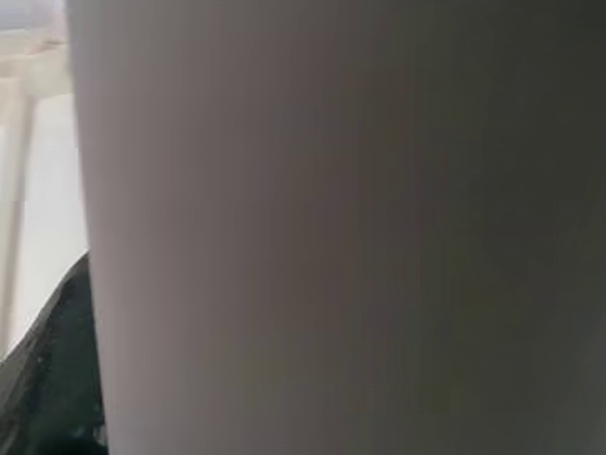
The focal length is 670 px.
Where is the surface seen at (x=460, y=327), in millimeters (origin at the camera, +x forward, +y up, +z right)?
(56, -8, 12)

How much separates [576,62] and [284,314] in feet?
0.095

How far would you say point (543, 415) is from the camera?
6.2cm

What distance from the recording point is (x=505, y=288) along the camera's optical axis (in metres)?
0.055

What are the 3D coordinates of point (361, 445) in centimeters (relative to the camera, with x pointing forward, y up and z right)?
(6.2, -1.9, 0.5)

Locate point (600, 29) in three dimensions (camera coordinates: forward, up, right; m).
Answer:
(0.045, 0.013, 0.020)

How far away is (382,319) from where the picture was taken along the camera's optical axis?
5.6 centimetres

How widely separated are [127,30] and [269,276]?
23 mm

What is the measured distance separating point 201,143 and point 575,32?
0.090ft

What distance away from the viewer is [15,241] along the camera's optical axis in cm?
27.9

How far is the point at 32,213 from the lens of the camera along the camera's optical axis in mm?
295

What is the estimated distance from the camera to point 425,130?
0.158 feet

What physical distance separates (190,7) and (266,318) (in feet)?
0.085

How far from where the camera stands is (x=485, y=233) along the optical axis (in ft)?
0.170

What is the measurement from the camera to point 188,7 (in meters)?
0.048

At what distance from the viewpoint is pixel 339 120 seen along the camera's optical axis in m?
0.048

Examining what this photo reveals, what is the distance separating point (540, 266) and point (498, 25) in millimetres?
19
